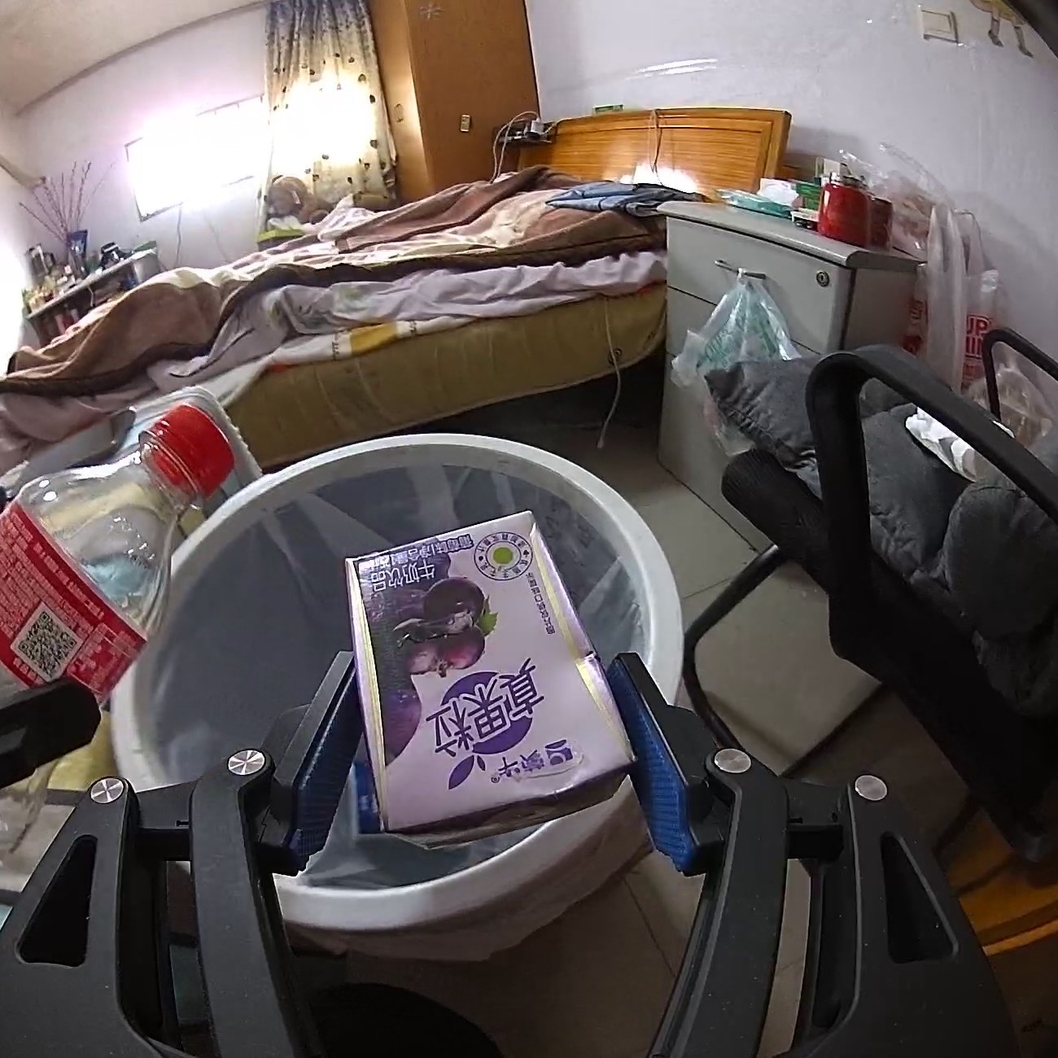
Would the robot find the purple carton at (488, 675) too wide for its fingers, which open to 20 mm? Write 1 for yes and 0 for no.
1
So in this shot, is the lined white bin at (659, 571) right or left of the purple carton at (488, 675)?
right
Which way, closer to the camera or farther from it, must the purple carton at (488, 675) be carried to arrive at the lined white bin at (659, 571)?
farther
